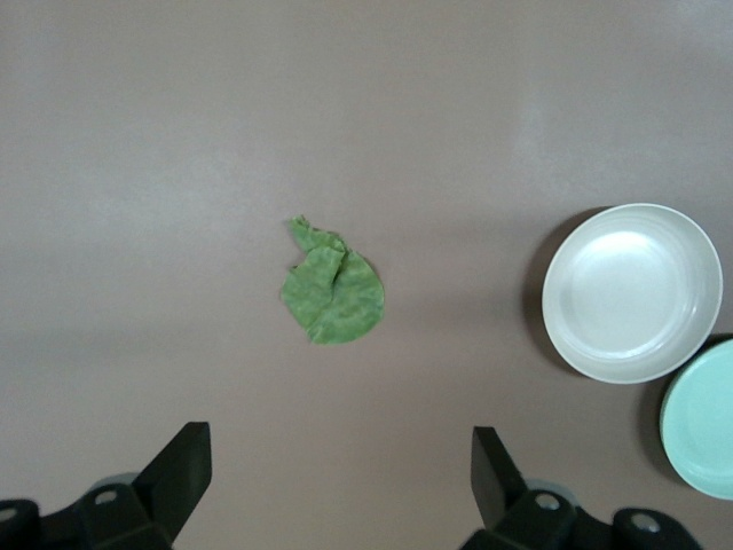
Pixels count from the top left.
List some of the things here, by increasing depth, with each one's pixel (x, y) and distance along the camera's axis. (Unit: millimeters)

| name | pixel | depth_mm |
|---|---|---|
| green cloth | [335, 295] | 486 |
| white plate | [635, 290] | 490 |
| white plate | [696, 423] | 519 |

